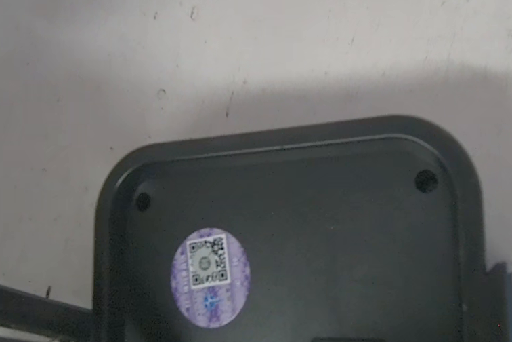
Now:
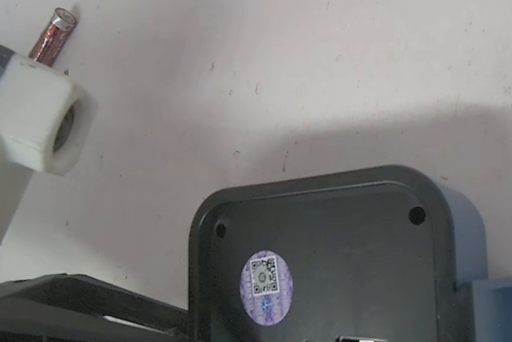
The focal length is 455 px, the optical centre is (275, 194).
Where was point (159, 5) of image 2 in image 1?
out of view
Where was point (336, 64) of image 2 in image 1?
out of view
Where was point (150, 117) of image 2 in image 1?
[39, 42]
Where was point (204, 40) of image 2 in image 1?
out of view
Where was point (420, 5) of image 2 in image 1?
out of view
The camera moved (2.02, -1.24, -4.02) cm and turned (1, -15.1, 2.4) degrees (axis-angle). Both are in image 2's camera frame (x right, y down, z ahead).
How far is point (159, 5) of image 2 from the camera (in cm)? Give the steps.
Match in image 1: out of view, so can't triangulate
Depth: about 25.0 cm
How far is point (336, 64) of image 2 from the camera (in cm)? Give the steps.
Match in image 1: out of view, so can't triangulate
Depth: about 18.4 cm
